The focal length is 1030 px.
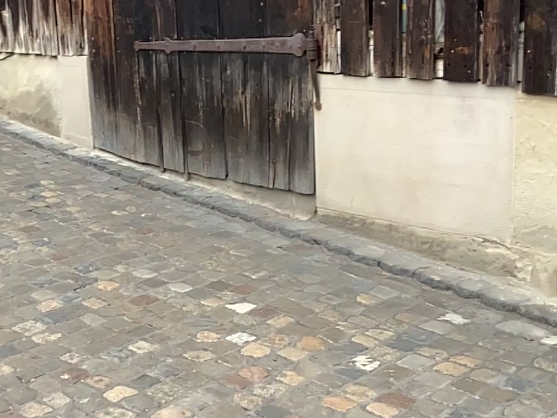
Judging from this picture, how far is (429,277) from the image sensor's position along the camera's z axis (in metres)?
4.09

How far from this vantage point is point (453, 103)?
12.9ft

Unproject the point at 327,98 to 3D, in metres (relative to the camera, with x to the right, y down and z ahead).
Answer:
(0.20, -0.46, 4.38)

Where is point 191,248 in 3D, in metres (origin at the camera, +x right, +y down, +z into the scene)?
(-0.37, 0.17, 4.37)

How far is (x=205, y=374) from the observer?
3.22m

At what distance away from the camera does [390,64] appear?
13.4 feet

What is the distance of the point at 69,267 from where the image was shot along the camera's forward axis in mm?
4114

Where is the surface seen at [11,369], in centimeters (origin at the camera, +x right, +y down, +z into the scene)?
(-85, 51, 322)

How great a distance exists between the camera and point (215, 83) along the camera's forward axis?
490 cm

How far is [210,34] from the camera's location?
15.9 ft

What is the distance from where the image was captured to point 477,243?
156 inches

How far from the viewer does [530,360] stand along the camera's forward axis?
3389 millimetres
